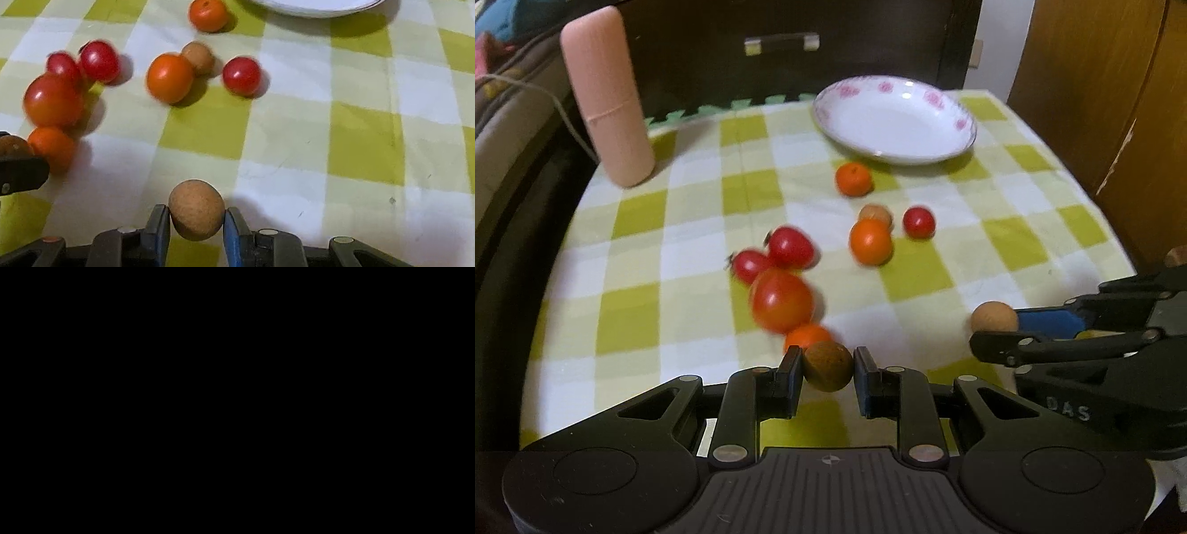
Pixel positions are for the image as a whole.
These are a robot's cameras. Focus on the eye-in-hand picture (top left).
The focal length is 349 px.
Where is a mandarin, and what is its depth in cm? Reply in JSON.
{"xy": [209, 12], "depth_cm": 27.0}
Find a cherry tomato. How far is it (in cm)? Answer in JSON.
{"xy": [242, 75], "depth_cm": 23.6}
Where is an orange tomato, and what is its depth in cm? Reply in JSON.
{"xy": [169, 77], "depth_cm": 23.3}
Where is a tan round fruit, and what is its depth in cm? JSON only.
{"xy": [196, 215], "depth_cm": 13.7}
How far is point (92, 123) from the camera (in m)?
0.248
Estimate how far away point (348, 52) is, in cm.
26.1
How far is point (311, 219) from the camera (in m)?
0.198
